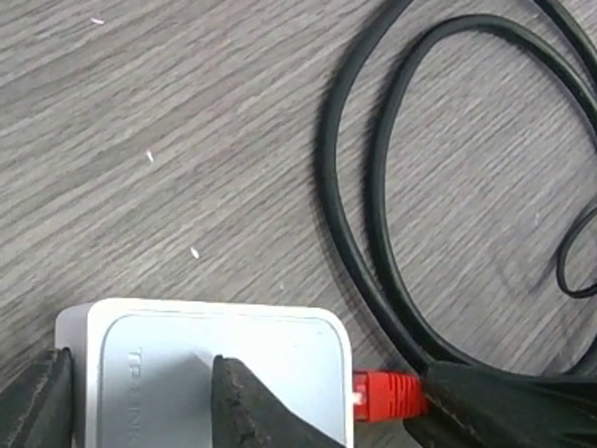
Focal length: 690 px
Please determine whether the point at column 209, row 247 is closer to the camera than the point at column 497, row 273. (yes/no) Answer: Yes.
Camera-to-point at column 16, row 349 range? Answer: 5.7 inches.
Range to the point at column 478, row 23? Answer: 10.0 inches.
